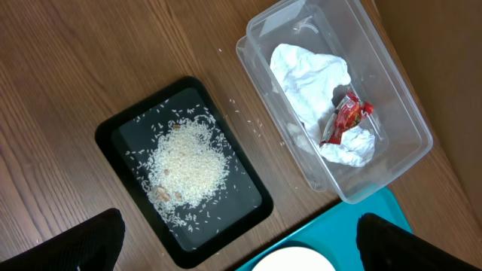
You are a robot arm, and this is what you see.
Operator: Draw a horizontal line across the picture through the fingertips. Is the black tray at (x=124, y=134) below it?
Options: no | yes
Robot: no
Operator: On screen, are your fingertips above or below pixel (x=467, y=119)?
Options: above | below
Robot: below
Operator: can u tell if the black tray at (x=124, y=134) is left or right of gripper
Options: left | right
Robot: left
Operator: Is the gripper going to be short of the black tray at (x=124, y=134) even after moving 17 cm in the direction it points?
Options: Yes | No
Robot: Yes
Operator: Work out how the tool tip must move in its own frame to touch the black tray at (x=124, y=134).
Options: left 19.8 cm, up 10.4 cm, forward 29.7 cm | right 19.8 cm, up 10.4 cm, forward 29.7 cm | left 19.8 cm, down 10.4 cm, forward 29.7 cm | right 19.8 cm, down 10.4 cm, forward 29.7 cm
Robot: left 19.8 cm, down 10.4 cm, forward 29.7 cm
